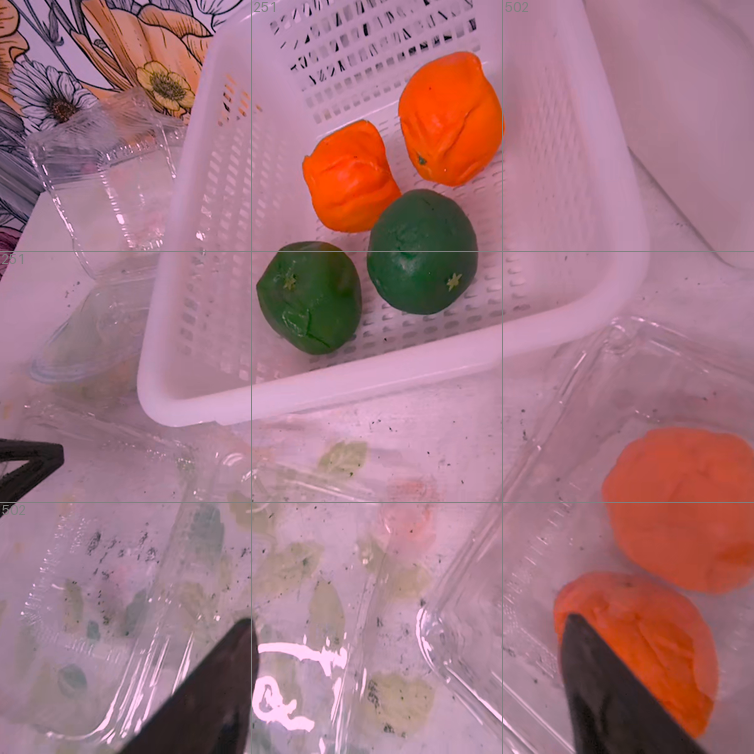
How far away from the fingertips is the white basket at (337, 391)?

4.5 inches

